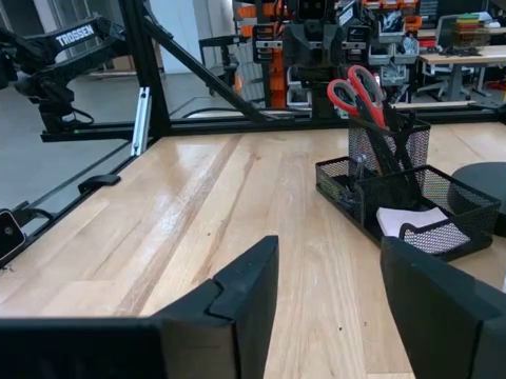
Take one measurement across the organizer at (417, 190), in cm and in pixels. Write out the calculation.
Real size ≈ 22.0 cm
Edge pixels: (316, 184), (493, 226)
Size in the image = √((493 - 316)² + (226 - 184)²) = 182 px
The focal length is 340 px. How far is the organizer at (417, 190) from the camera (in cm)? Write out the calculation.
Depth = focal length · real size / size in the image = 340 · 22.0 / 182 = 41.1 cm
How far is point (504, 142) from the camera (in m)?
0.590
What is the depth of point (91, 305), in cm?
30.7
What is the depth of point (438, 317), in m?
0.071
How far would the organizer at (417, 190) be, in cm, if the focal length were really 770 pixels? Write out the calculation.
Depth = focal length · real size / size in the image = 770 · 22.0 / 182 = 93.1 cm
